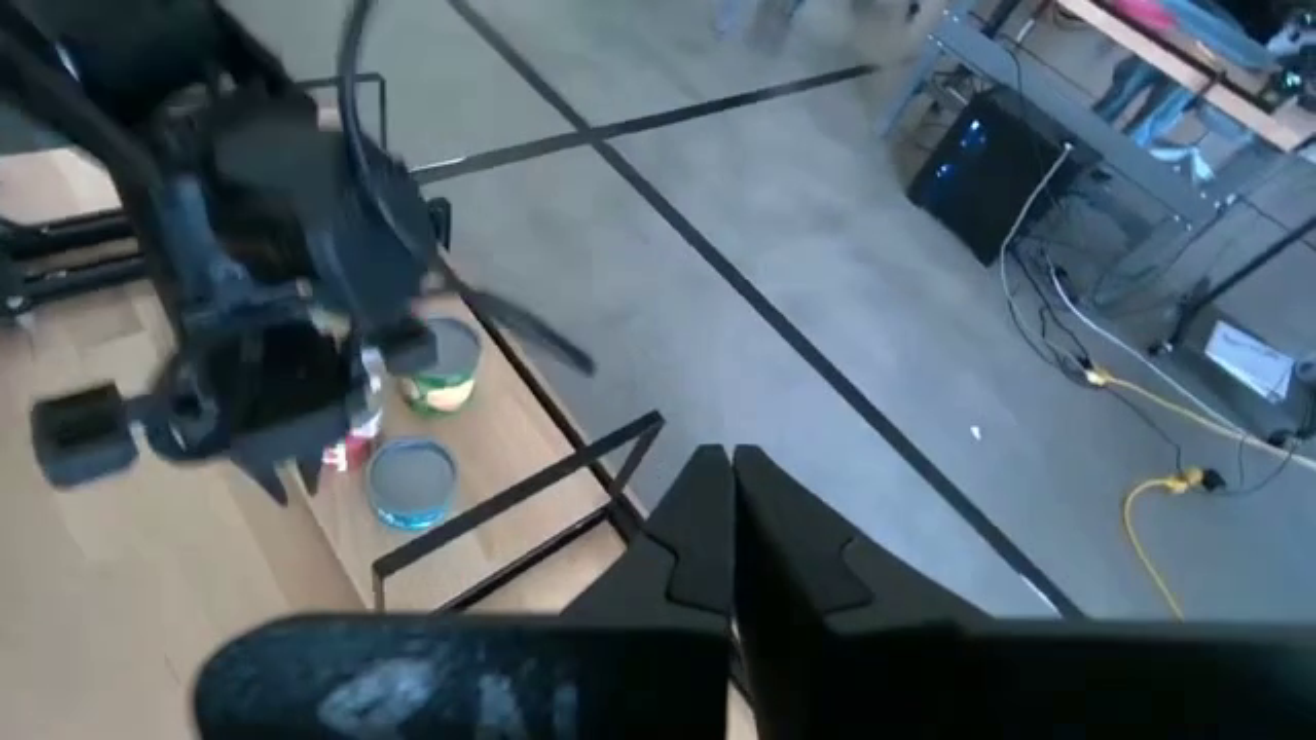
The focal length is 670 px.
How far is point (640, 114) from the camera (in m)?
2.690
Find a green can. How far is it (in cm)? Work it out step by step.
Position in the image: (436, 389)
Edge pixels: (424, 413), (464, 323)
Size in the image = √((464 − 424)² + (413 − 323)²) = 98 px
Real size ≈ 8.1 cm
Distance from the camera = focal length × real size ÷ size in the image = 670 × 8.1 ÷ 98 = 55.4 cm
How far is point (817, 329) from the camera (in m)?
2.191
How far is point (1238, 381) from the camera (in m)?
2.617
